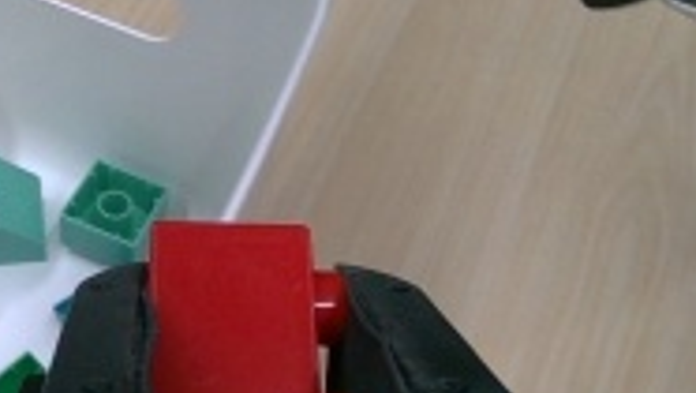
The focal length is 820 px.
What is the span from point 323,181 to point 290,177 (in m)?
0.01

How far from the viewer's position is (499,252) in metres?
0.36

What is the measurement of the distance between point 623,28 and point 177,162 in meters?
0.26

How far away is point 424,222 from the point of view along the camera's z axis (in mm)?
362

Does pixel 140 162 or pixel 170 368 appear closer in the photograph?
pixel 170 368

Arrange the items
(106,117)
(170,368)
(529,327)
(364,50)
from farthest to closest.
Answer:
(364,50) → (529,327) → (106,117) → (170,368)

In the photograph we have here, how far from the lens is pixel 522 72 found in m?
0.43

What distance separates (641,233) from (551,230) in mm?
40

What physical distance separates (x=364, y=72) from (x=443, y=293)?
0.392 feet

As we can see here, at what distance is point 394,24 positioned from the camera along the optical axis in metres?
0.43

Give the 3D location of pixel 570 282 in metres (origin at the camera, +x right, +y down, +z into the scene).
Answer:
(0.090, 0.037, 0.361)

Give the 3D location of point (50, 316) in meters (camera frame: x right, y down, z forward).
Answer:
(-0.111, 0.044, 0.289)

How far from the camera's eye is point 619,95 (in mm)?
431

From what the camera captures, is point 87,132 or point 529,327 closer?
point 87,132

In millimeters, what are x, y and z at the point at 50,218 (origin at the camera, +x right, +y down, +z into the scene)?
(-118, 8, 312)

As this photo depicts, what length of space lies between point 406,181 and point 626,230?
9.7 cm

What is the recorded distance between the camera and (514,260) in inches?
14.22

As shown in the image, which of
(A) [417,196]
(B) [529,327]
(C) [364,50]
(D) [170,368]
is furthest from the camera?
(C) [364,50]

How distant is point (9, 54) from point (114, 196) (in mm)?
66

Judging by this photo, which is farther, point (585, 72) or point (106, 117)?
point (585, 72)

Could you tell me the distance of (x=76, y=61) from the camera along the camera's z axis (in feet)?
0.94

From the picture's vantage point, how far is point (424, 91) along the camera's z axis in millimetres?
405

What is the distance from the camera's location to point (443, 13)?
1.441ft
